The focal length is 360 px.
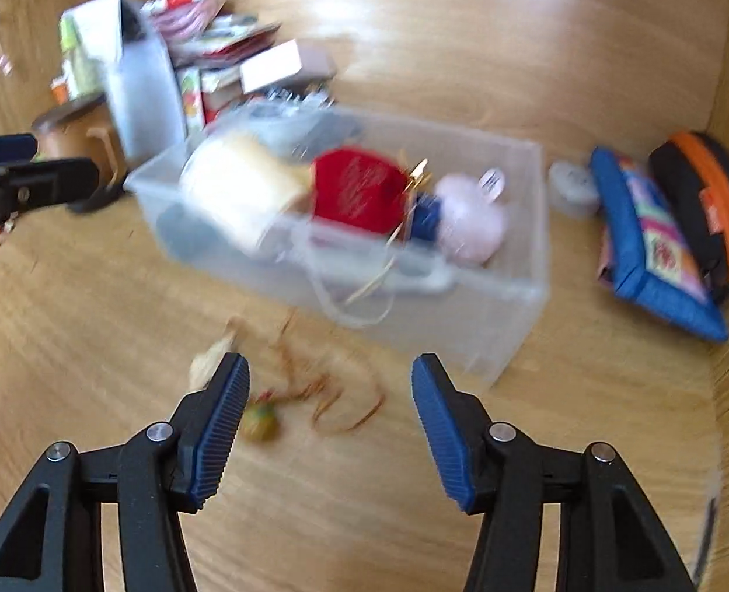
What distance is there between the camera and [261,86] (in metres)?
0.308

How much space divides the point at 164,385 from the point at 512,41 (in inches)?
15.83

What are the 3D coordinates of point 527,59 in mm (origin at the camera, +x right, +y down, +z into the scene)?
(166, -224, 268)

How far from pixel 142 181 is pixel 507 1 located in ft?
1.150

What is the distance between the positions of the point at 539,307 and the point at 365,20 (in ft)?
1.100

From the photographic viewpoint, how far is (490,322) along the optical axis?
15.7 cm

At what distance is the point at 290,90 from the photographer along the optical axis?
324 mm

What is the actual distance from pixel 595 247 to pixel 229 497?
33.6 centimetres

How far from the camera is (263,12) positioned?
30.9 cm

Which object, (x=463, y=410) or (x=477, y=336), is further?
(x=477, y=336)

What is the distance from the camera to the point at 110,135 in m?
0.234

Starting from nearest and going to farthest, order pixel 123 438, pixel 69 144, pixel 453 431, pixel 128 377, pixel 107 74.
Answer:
pixel 453 431, pixel 123 438, pixel 128 377, pixel 69 144, pixel 107 74

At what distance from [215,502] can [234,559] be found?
0.099 feet

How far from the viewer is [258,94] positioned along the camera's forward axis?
12.75 inches

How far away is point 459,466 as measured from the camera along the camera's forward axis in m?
0.071

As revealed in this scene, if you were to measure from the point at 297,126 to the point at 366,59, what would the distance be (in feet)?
0.400

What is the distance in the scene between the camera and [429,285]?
0.516 feet

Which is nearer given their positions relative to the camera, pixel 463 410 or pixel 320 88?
pixel 463 410

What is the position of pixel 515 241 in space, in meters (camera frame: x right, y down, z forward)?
(0.107, -0.037, 0.236)

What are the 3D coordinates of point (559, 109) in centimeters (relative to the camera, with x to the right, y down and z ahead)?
(20.3, -18.3, 29.0)

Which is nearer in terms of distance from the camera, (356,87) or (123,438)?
(123,438)

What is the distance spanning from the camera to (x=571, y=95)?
274mm

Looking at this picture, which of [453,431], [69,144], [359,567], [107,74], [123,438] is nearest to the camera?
[453,431]
